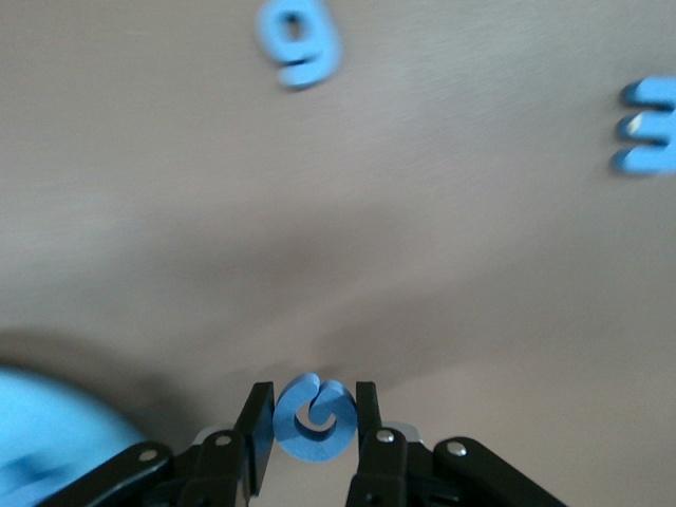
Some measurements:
i need the depth for the spot at (x=639, y=367)
Measure in centimetres. Roughly is fine.
Answer: 20
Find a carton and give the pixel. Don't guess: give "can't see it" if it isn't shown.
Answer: can't see it
